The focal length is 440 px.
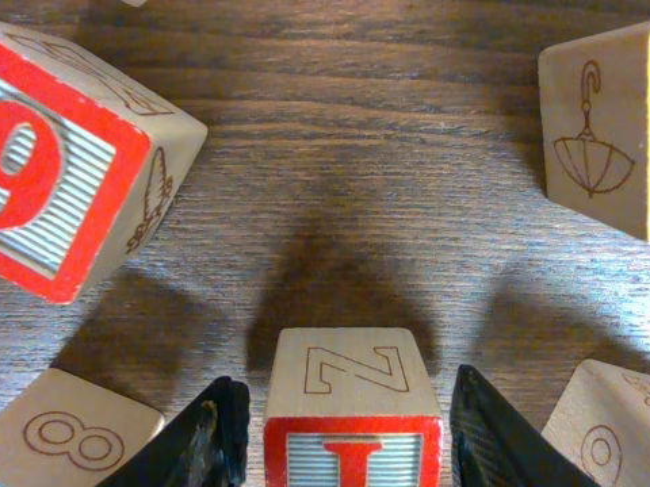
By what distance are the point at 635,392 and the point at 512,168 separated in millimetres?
55

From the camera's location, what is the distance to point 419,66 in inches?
3.34

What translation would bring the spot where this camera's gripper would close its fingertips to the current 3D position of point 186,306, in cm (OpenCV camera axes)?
(-3.2, -2.0, 0.3)

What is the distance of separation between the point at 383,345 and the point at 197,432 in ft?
0.133

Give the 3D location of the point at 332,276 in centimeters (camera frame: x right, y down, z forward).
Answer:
(0.2, 0.7, 9.6)

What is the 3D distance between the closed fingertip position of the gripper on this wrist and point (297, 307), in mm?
21

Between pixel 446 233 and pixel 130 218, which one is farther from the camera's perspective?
pixel 446 233

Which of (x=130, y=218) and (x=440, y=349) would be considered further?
(x=440, y=349)

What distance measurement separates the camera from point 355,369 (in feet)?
0.272

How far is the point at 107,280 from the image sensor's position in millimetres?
97

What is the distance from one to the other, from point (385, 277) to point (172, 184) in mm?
47

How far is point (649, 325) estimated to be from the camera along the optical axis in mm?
99

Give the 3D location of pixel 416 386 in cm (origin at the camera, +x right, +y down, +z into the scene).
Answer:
(1.6, 2.6, 7.8)

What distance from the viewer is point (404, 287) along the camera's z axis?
9.6cm

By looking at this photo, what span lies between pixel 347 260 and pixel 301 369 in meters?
0.025

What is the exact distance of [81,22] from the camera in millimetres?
83

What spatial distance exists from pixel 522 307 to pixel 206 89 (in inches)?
3.20

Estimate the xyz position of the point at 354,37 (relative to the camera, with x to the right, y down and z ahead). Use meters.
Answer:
(0.006, -0.040, 0.084)

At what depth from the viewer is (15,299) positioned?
0.324 ft

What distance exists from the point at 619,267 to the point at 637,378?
1.05 inches

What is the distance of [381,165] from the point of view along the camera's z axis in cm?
8.9

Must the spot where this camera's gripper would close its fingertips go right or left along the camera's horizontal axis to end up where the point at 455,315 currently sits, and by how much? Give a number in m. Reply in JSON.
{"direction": "right", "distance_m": 0.028}

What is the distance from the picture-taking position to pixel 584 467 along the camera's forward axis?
9.2cm
